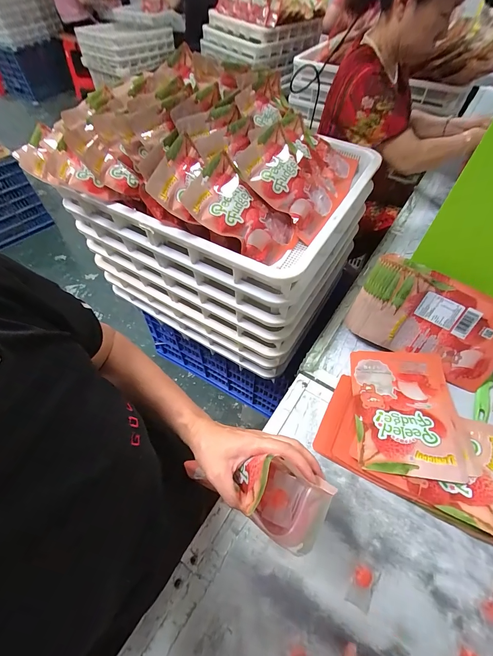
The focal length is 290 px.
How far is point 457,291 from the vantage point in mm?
544

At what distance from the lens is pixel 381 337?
588 mm

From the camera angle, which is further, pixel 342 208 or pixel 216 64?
pixel 216 64

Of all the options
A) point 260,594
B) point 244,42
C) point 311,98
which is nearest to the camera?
point 260,594

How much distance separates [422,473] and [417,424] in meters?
0.076

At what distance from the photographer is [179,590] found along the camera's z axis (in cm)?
39.9

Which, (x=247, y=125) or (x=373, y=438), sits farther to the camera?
(x=247, y=125)

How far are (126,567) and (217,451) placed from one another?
8.12 inches

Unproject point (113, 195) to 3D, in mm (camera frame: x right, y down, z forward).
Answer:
(-270, -268, 596)

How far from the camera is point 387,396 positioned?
532 mm

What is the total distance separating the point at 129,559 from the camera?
0.390 metres

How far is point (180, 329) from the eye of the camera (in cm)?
86.7

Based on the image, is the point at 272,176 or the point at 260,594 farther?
the point at 272,176

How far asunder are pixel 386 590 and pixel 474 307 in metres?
0.471

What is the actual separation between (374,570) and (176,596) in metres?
0.273

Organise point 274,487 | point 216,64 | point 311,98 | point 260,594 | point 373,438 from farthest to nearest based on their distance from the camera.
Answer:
point 311,98, point 216,64, point 373,438, point 260,594, point 274,487

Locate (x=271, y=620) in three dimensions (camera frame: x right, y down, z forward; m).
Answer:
(0.032, 0.380, 0.382)

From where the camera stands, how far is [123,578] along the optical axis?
14.86 inches

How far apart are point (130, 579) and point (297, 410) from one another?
344 mm

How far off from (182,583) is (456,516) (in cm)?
39.2

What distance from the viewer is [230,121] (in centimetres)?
57.6

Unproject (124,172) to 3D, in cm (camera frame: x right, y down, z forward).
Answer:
(-22.7, -29.0, 54.7)

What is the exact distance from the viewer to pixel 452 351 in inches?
21.93
